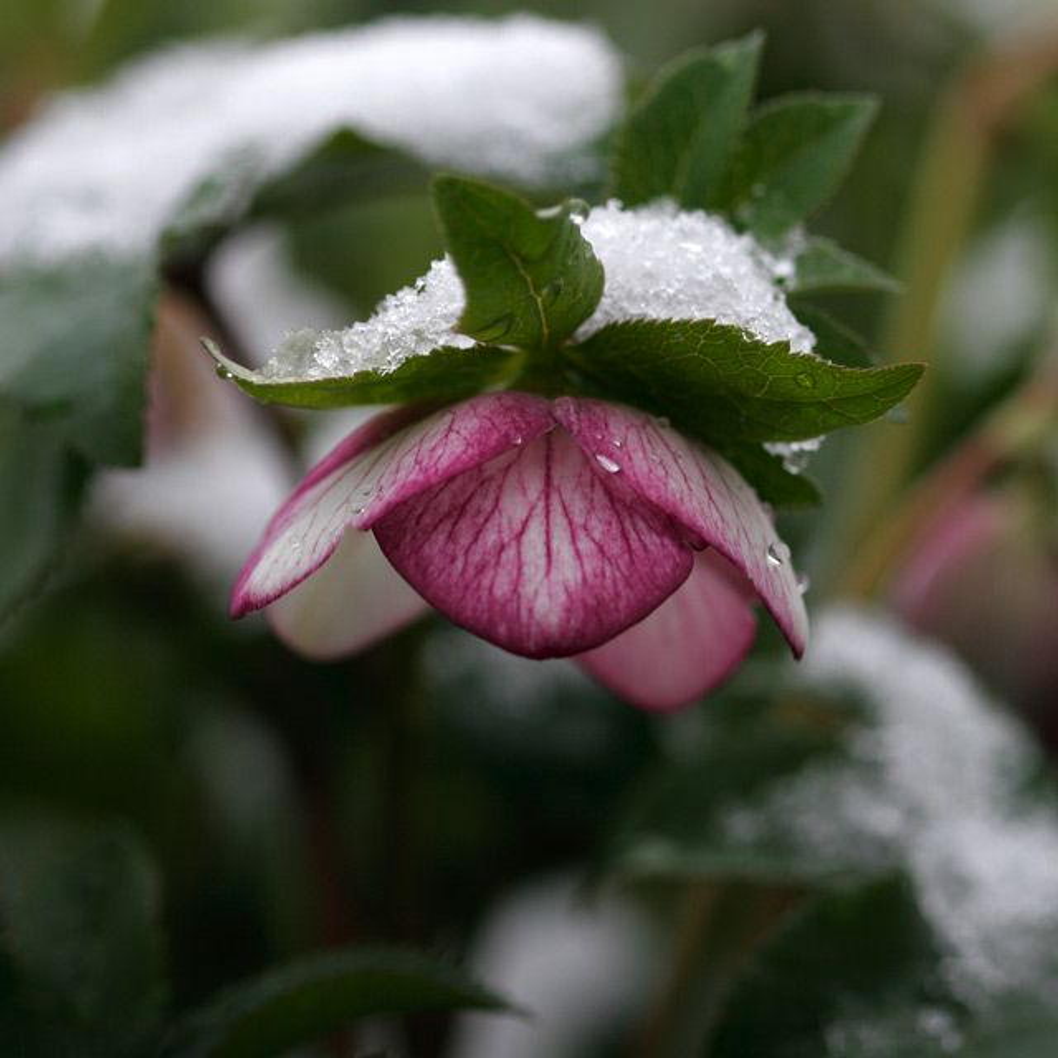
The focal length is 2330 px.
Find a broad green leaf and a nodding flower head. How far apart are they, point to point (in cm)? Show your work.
Broad green leaf: pixel (734, 382), depth ≈ 22.7 cm
Nodding flower head: pixel (529, 541), depth ≈ 21.6 cm
Offset across the image ≈ 2.5 cm
Depth offset = 22.7 - 21.6 = 1.1 cm
Distance = √(offset across the image² + depth offset²) = √(2.5² + 1.1²) = 2.7 cm
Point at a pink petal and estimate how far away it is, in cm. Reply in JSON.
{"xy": [381, 483], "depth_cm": 21.9}
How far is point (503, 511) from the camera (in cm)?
21.9
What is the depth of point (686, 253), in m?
0.236
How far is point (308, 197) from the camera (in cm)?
34.0
